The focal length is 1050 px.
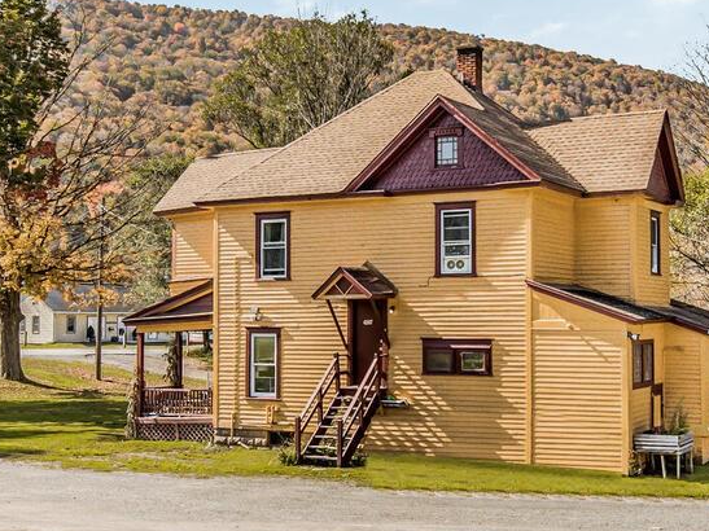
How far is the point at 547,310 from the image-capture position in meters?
24.6

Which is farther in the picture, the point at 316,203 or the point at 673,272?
the point at 673,272

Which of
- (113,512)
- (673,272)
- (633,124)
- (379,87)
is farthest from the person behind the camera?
(379,87)

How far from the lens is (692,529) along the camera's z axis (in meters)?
17.5

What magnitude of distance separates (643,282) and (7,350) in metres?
28.3

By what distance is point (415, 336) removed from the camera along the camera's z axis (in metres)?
26.6

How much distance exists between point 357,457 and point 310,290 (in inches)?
201

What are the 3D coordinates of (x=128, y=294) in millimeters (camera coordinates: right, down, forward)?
(-14433, 1841, 69761)

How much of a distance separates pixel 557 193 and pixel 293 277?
24.5 ft

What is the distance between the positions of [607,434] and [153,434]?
13.1 metres

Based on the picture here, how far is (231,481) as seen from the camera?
23041 mm

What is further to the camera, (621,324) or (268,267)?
(268,267)

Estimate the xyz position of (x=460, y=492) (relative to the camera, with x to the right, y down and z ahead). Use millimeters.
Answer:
(2158, 4592, 21337)

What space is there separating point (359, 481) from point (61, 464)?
23.8 ft

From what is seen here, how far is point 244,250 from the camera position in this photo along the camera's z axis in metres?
29.5

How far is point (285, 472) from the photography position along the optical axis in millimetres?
24035

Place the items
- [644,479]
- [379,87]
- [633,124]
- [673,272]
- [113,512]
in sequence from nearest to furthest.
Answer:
1. [113,512]
2. [644,479]
3. [633,124]
4. [673,272]
5. [379,87]

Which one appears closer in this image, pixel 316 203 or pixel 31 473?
pixel 31 473

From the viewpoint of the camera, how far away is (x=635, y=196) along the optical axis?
26323 millimetres

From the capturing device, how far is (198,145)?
3107 inches

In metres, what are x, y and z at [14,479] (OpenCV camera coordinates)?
(-6.99, 4.43, 22.80)

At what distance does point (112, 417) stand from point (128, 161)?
22.5m

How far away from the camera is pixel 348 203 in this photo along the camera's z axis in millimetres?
27967
